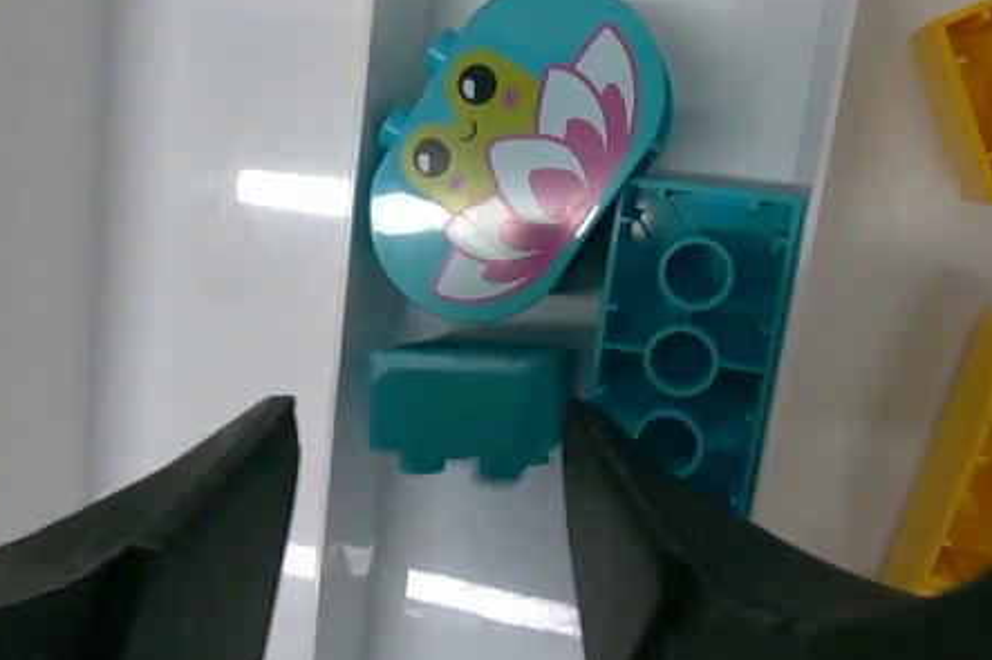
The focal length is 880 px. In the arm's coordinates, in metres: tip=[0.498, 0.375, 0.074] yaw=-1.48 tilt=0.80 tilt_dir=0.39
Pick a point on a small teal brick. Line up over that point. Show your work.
Small teal brick: pixel (469, 406)
Going straight down, the gripper lands at: (449, 404)
Gap right in the image ≈ 0.004 m
Gap up in the image ≈ 0.000 m
Image right, in the arm's axes = (cos(yaw), sin(yaw)) = (cos(-1.48), sin(-1.48)) = (0.091, -0.996)
Image up, in the arm's axes = (-sin(yaw), cos(yaw)) = (0.996, 0.091)
Move = gap right * image right + gap up * image up = 0.004 * (0.091, -0.996) + 0.000 * (0.996, 0.091) = (0.000, -0.004) m
Goal = tip + move = (0.498, 0.375) + (0.000, -0.004) = (0.498, 0.371) m
Length of the move = sqrt(0.000^2 + (-0.004)^2) = 0.004 m
Lined up already (within 0.02 m)? 0.004 < 0.02, so yes
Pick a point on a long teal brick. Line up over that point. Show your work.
Long teal brick: pixel (693, 338)
Going straight down, the gripper lands at: (449, 404)
Gap right in the image ≈ 0.042 m
Gap up in the image ≈ 0.012 m
Image right, in the arm's axes = (cos(yaw), sin(yaw)) = (cos(-1.48), sin(-1.48)) = (0.091, -0.996)
Image up, in the arm's axes = (-sin(yaw), cos(yaw)) = (0.996, 0.091)
Move = gap right * image right + gap up * image up = 0.042 * (0.091, -0.996) + 0.012 * (0.996, 0.091) = (0.016, -0.041) m
Goal = tip + move = (0.498, 0.375) + (0.016, -0.041) = (0.514, 0.334) m
Length of the move = sqrt(0.016^2 + (-0.041)^2) = 0.044 m
Lined up already (within 0.02 m)? 0.044 >= 0.02, so no
